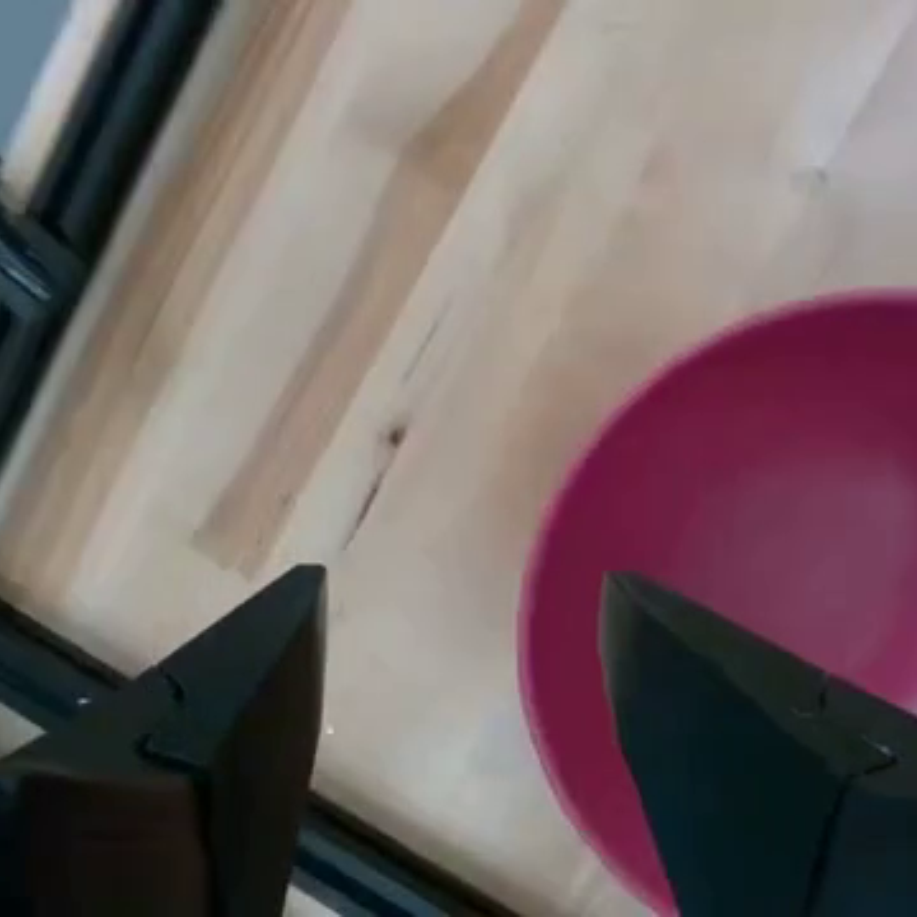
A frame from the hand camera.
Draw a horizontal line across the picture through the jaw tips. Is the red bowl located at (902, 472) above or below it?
Above
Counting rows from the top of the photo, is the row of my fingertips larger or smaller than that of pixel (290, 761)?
Smaller
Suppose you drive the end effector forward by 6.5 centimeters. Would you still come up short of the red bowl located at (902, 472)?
Yes
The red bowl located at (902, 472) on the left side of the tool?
No
